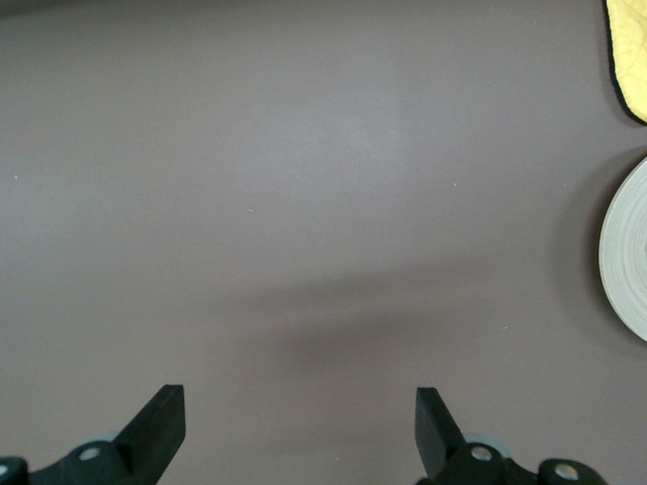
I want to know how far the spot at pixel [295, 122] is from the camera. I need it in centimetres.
52.5 centimetres
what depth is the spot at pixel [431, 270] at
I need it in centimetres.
53.8 centimetres
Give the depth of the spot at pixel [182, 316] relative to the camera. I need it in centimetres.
56.3 centimetres
